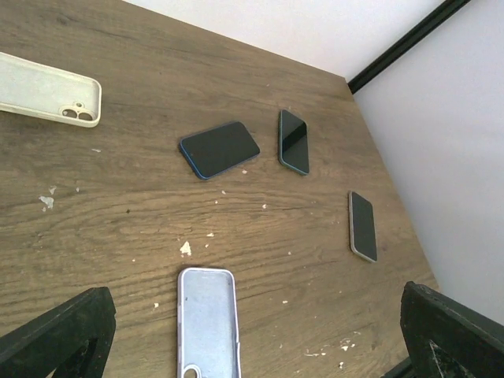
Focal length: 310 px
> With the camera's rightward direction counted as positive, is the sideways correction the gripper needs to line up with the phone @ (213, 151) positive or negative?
Negative.
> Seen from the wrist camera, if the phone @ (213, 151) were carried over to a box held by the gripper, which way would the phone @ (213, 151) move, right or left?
Right.
